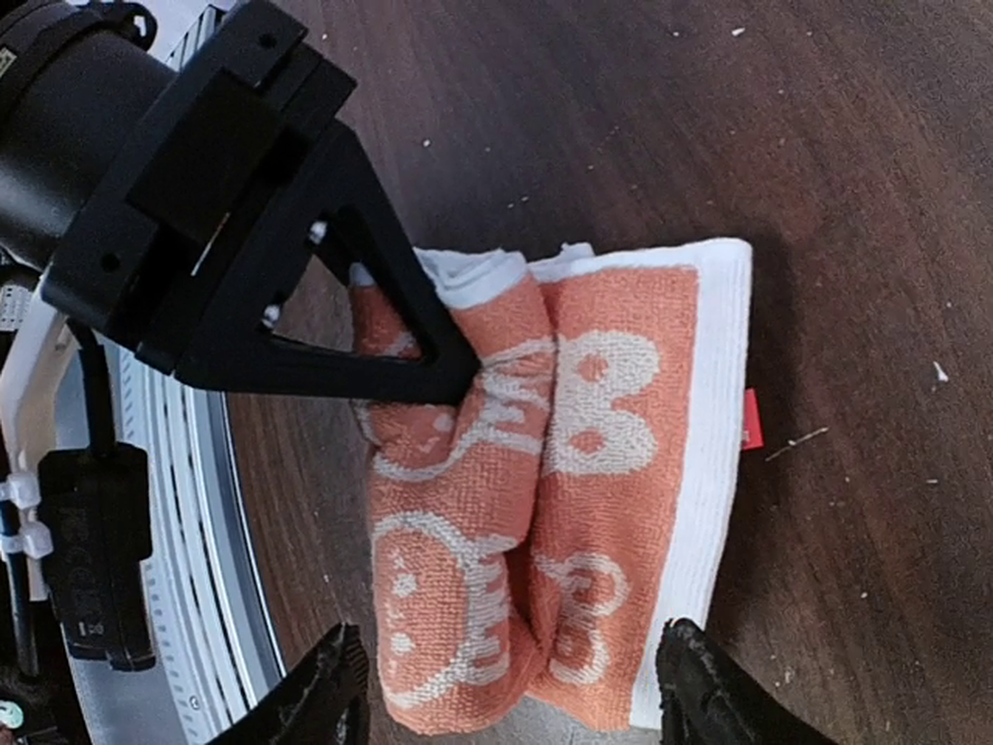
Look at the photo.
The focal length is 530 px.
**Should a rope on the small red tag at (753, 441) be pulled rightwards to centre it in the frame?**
No

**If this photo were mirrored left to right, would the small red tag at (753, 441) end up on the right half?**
No

